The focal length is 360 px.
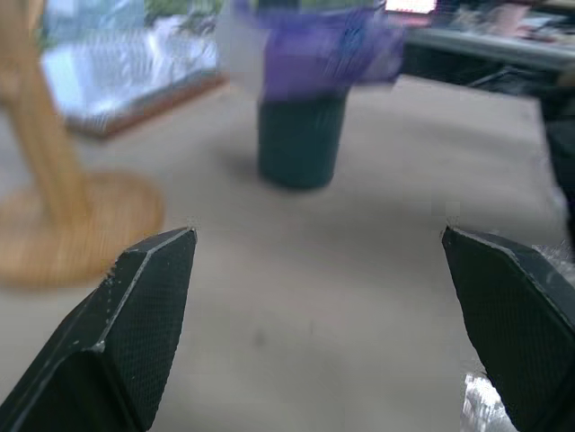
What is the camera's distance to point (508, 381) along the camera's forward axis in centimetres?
7.1

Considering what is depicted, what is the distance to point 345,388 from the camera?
15.1 centimetres

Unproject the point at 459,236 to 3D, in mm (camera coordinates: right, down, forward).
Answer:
(44, 5, 91)

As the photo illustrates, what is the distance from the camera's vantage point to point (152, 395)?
69 mm

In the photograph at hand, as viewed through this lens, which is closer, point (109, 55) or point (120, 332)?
point (120, 332)

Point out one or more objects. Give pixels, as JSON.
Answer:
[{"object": "mug", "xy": [298, 139]}]

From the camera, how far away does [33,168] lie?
0.214 m

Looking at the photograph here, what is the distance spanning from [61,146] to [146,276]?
0.194m

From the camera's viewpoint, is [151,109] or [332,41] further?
[151,109]

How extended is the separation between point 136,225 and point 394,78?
0.216 metres

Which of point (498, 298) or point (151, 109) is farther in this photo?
point (151, 109)

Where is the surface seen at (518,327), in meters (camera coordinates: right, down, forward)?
(0.044, 0.021, 0.068)

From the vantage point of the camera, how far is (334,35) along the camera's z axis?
23.3cm

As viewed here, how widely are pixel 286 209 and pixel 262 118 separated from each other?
8.1cm

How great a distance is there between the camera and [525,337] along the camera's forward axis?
66mm

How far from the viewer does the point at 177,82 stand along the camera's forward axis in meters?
0.463

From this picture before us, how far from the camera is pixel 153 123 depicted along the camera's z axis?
39.5cm

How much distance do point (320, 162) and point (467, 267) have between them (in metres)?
0.219
